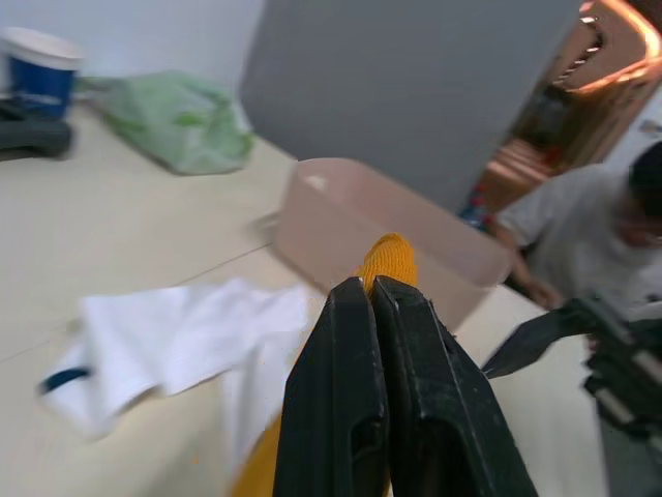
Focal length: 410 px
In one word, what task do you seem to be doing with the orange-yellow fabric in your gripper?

Grasping

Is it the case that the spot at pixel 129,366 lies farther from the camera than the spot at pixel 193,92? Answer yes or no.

No

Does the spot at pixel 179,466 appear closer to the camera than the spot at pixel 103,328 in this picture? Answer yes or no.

Yes

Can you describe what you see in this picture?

My dark gripper is holding an orange-yellow cloth item over a pale table with a white cloth, a pinkish open bin, a crumpled green bag and a blue and white cup, while a person and another dark gripper appear on the right.

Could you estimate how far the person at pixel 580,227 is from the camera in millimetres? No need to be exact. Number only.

920

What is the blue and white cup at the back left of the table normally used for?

It is normally used for holding drinks.

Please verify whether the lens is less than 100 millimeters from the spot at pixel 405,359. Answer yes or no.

Yes

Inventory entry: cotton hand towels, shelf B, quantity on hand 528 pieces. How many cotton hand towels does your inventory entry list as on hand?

The entry lists 528 pieces on hand.

